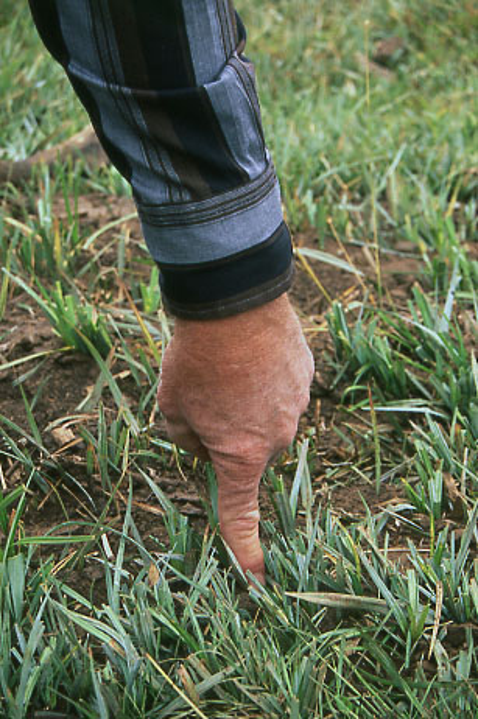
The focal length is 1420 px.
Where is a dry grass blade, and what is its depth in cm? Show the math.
Location: (341, 601)
Edges: (285, 593), (388, 609)
Apparent span = √((388 - 285)² + (609 - 593)²) = 104 px
Actual span ≈ 7.5 cm
Distance from the camera = focal length × actual span / apparent span = 1420 × 7.5 / 104 = 102.4 cm
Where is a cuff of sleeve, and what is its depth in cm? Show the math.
Location: (229, 280)
Edges: (164, 302), (291, 260)
Apparent span = √((291 - 164)² + (302 - 260)²) = 134 px
Actual span ≈ 8.8 cm
Distance from the camera = focal length × actual span / apparent span = 1420 × 8.8 / 134 = 93.3 cm
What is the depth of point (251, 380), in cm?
94.9
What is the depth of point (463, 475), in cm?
115.1
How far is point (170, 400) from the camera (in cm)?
100.1
